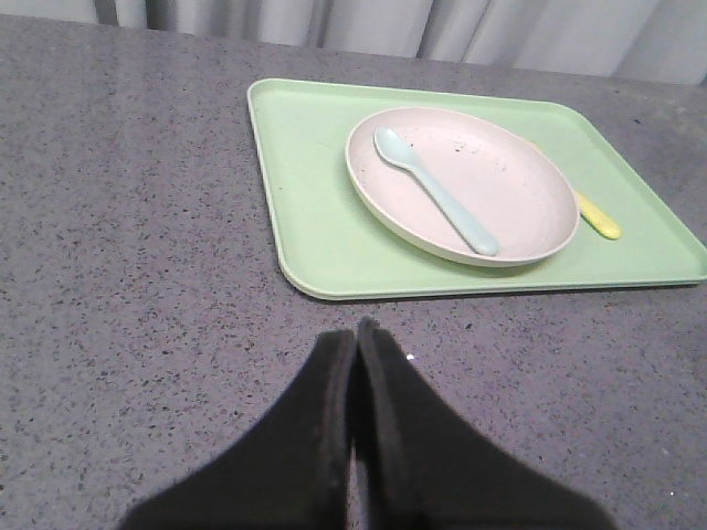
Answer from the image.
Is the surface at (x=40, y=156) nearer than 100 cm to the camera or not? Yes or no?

yes

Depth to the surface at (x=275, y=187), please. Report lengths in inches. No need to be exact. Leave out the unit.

17

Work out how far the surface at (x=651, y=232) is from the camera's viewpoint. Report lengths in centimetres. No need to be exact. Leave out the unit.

50

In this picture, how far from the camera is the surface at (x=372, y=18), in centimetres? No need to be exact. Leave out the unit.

62

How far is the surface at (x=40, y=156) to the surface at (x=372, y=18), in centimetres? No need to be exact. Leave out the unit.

39

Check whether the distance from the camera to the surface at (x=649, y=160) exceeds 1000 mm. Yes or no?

no

